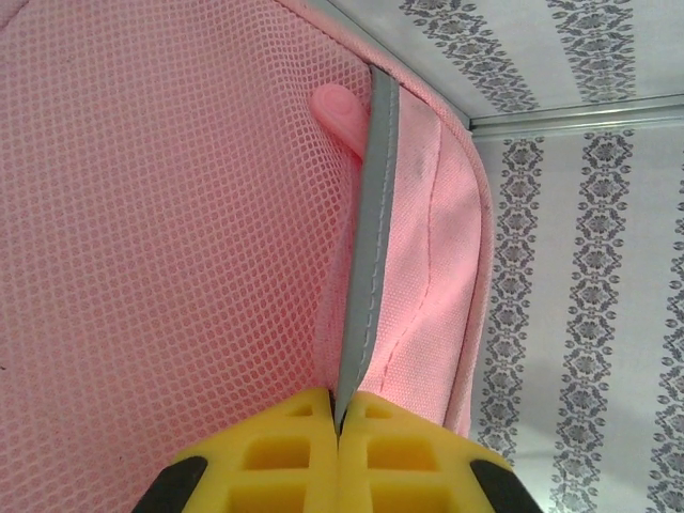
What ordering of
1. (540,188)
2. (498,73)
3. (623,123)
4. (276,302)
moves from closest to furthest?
(276,302), (498,73), (623,123), (540,188)

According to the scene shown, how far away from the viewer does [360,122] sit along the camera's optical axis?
0.424 ft

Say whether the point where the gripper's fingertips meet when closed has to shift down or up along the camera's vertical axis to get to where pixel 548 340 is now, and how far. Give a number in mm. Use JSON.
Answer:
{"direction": "down", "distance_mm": 109}

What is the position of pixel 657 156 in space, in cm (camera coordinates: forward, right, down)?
(65.1, 50.5, -16.2)

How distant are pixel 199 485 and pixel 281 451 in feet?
0.060

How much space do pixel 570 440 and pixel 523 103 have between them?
1.916 feet

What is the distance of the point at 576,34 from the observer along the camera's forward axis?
0.480m

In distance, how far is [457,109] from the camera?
738 millimetres

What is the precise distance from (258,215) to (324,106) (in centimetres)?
4.0

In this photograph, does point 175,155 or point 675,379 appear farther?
point 675,379

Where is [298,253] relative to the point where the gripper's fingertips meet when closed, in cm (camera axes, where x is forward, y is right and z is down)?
(2.8, -1.1, -3.6)

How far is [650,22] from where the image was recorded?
44.8 cm

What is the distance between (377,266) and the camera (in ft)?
0.327

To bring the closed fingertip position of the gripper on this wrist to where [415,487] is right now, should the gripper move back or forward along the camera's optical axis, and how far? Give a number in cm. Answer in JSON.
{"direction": "back", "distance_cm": 3.5}

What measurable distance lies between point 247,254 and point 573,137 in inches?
30.34

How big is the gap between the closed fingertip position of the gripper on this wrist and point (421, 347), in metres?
0.061

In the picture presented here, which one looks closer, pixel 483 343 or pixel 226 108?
pixel 226 108

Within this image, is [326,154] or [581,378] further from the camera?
[581,378]

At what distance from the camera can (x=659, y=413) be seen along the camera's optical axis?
647mm

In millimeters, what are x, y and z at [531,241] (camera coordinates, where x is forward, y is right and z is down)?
(761, 358, -35)

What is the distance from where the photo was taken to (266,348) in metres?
0.115

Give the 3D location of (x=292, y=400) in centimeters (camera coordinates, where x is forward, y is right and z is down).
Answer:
(8.4, -0.9, 2.8)

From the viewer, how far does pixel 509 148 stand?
30.86 inches

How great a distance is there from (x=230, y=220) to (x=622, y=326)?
0.755 meters

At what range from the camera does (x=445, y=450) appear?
6.6cm

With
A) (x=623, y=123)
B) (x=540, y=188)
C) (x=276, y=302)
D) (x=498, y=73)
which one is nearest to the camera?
(x=276, y=302)

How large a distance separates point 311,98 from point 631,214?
0.727 m
